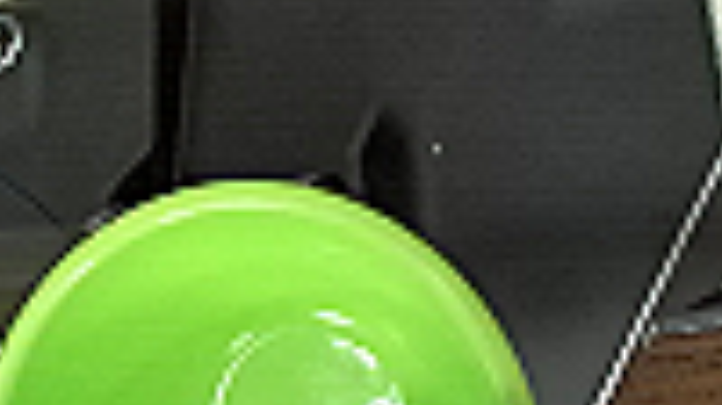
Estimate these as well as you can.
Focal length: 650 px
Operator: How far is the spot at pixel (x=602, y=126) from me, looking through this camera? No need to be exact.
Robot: 15 inches.
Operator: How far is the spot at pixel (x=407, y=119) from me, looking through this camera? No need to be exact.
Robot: 17 inches.
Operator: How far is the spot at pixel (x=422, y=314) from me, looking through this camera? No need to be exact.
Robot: 6 inches.
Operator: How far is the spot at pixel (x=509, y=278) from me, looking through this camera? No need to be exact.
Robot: 16 inches.
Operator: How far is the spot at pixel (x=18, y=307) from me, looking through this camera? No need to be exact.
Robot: 11 inches.
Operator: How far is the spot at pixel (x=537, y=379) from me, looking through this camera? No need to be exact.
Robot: 15 inches.
